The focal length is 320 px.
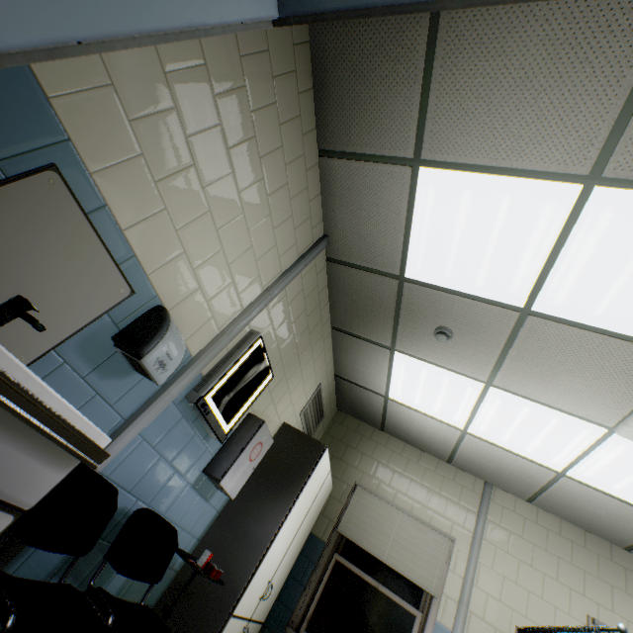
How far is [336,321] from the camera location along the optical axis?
3799 mm

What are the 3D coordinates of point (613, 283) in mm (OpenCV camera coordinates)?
(1915, -213, 2039)

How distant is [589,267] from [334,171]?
191cm

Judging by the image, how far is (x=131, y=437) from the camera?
5.77 feet

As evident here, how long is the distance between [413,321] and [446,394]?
1061mm

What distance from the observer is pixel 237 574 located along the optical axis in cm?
258

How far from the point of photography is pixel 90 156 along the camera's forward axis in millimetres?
1236

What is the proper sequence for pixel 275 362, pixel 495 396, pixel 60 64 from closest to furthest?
pixel 60 64
pixel 275 362
pixel 495 396

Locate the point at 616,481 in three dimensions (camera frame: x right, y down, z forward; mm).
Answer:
(2927, 1606, 3086)

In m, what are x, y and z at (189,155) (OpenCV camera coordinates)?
(-0.64, -0.81, 1.59)

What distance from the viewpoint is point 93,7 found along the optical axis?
602mm

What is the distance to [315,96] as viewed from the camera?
227cm

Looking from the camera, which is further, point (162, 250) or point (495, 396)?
point (495, 396)

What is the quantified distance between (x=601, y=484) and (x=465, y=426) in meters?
1.31

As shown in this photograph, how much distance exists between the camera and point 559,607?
340cm

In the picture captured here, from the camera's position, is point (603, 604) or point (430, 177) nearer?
point (430, 177)

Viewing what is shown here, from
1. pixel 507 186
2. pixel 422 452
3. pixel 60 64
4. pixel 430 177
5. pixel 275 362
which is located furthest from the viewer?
pixel 422 452

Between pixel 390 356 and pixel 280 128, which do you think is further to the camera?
pixel 390 356

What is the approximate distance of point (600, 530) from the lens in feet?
12.1

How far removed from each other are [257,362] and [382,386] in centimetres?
216

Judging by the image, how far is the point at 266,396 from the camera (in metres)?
3.06

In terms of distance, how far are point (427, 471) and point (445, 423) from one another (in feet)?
3.28

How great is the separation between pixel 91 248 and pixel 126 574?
1.82m
